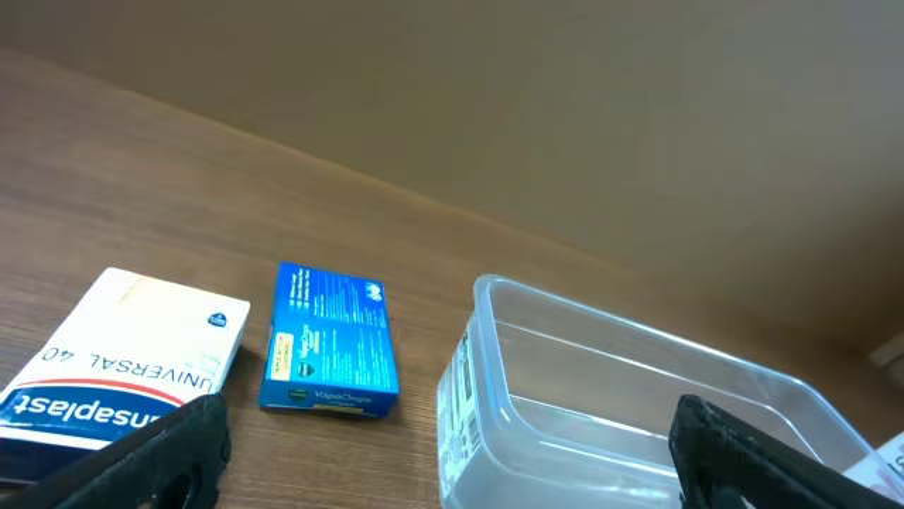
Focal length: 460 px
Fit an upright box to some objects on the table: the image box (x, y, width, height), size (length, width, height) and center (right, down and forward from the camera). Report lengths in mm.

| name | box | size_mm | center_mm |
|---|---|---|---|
| blue box | [258, 262, 142, 155] | [106, 79, 34] | [-86, 61, 316] |

